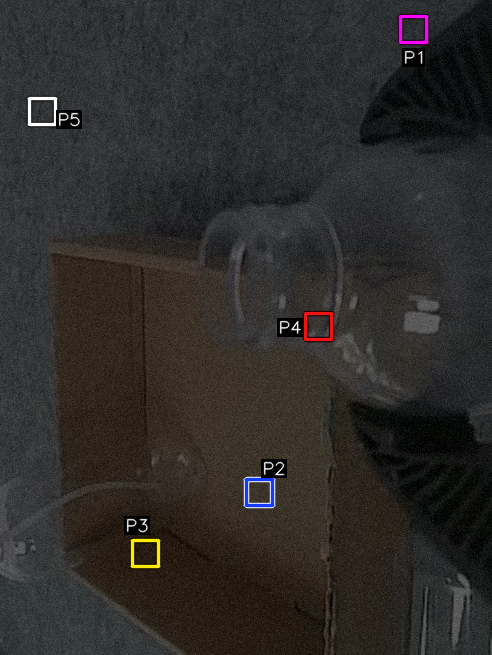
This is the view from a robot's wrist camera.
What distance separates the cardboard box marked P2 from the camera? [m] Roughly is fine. around 0.33 m
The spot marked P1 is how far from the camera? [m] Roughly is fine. around 0.24 m
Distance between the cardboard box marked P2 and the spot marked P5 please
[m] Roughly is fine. around 0.23 m
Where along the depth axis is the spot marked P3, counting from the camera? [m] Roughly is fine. around 0.36 m
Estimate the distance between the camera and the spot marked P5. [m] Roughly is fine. around 0.39 m
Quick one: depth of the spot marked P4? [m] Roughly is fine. around 0.11 m
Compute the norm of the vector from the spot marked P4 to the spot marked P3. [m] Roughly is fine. around 0.27 m
